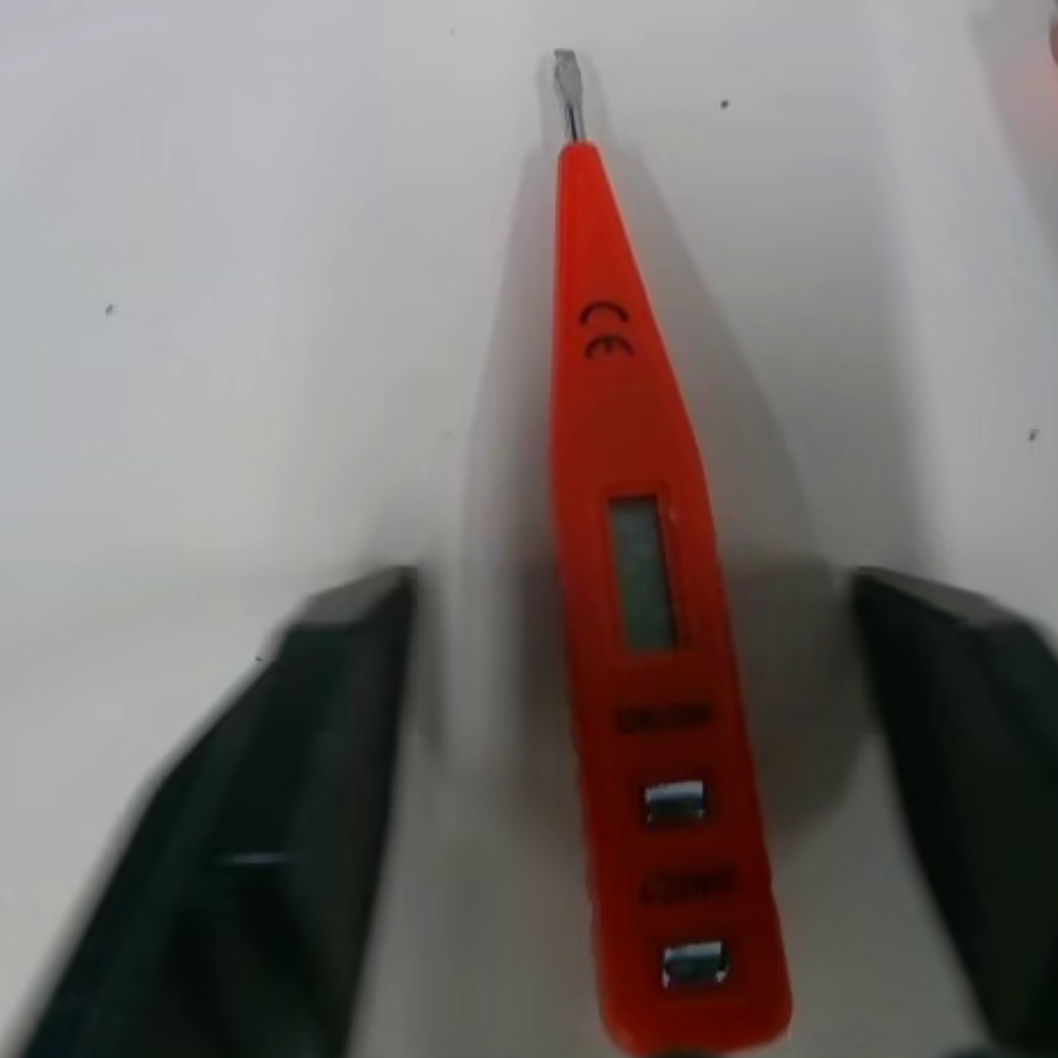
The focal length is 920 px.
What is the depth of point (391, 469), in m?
0.11
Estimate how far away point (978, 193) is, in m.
0.12
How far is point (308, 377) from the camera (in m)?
0.11
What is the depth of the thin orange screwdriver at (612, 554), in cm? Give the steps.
Physical size ≈ 1.6 cm
Opposite edges: (557, 563), (714, 540)
Size in the image = sqrt((714 - 557)^2 + (563 - 540)^2) = 159 px
Depth = focal length * physical size / size in the image = 920 * 1.6 / 159 = 9.3 cm
